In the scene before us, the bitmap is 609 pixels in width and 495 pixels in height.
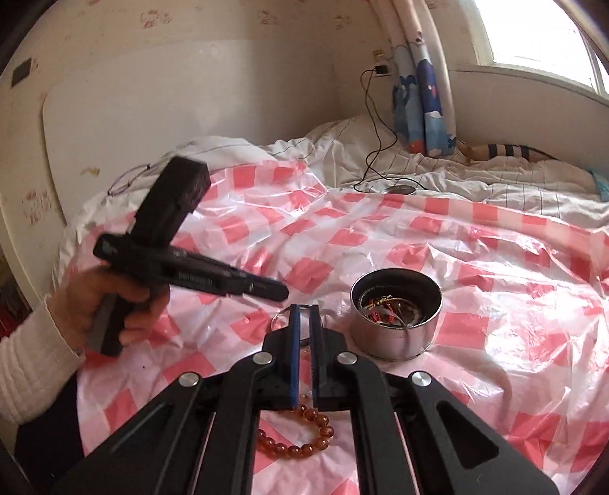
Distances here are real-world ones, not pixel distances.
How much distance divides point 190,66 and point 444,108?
0.941 meters

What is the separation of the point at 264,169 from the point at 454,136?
2.377 ft

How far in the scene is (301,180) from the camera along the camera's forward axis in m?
0.626

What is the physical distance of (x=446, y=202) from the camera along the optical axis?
0.443 meters

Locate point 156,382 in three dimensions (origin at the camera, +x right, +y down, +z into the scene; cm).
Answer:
(-16.4, 14.7, 19.2)

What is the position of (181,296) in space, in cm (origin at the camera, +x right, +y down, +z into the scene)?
(-19.3, 7.5, 32.8)

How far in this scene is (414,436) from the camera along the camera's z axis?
50 mm

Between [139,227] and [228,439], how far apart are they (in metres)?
0.165

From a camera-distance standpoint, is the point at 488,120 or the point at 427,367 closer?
the point at 427,367

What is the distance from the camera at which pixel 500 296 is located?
22.2 cm

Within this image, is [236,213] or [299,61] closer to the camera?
[236,213]

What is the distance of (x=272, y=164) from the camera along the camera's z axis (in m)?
0.550

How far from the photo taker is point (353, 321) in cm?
22.7

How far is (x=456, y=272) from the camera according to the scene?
0.287m

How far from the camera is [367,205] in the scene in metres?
0.554

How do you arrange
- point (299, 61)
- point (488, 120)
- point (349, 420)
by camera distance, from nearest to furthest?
point (349, 420) < point (488, 120) < point (299, 61)

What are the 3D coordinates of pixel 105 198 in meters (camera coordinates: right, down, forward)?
(-0.468, -0.119, 0.402)

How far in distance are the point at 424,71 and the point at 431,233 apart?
66.6 centimetres

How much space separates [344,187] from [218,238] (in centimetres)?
48.5

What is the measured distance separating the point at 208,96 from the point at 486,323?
0.966 m

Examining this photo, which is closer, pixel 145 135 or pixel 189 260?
pixel 189 260

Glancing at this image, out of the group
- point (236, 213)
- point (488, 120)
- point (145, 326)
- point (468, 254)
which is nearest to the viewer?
point (145, 326)

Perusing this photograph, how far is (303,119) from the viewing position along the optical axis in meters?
0.971
